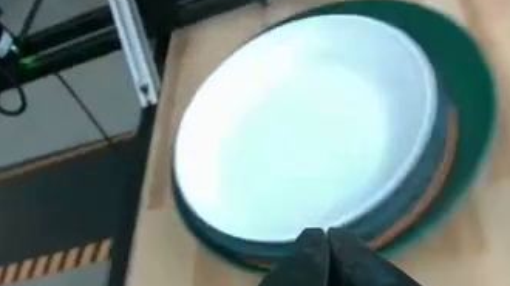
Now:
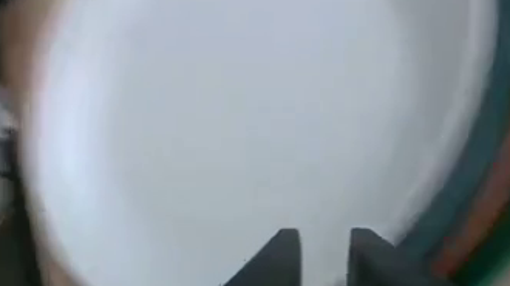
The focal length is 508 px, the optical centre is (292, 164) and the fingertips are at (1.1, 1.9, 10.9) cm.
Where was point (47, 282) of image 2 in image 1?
[146, 179]
